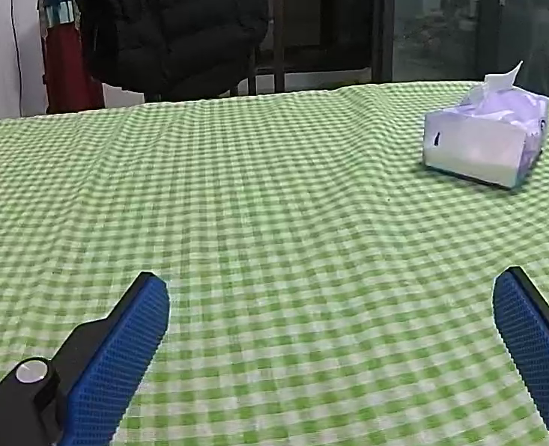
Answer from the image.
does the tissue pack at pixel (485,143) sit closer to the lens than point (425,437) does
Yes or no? No.
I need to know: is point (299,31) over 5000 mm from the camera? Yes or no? No.
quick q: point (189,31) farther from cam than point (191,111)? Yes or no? Yes.
